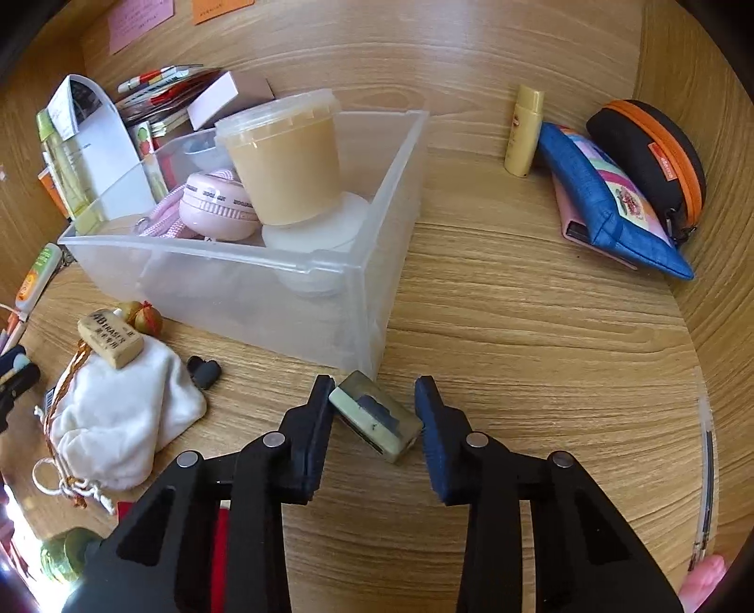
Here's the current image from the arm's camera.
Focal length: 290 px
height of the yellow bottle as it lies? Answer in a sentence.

In this pose, the height of the yellow bottle is 99 mm.

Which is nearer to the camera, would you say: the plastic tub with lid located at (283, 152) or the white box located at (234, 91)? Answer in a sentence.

Of the two, the plastic tub with lid located at (283, 152) and the white box located at (234, 91), the one nearest the camera is the plastic tub with lid.

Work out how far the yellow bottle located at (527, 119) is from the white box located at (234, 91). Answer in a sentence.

The white box located at (234, 91) lies at a distance from the yellow bottle located at (527, 119) of about 283 mm.

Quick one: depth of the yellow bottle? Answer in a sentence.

The depth of the yellow bottle is 203 mm.

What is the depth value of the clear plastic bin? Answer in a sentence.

In this image, the depth of the clear plastic bin is roughly 88 mm.

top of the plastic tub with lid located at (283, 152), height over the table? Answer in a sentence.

The top of the plastic tub with lid located at (283, 152) is 101 mm above the table.

